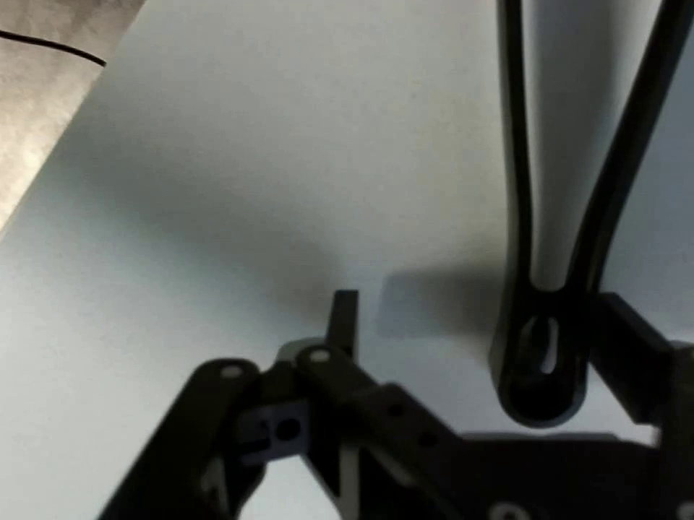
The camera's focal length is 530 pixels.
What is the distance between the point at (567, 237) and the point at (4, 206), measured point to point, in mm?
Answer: Approximately 1287 millimetres
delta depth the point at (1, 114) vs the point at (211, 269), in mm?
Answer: Approximately 950 millimetres
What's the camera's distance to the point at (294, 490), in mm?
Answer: Approximately 192 millimetres
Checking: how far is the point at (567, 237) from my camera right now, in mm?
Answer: Approximately 157 millimetres
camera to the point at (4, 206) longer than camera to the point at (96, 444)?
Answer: Yep
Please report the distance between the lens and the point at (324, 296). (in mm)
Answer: Approximately 172 millimetres
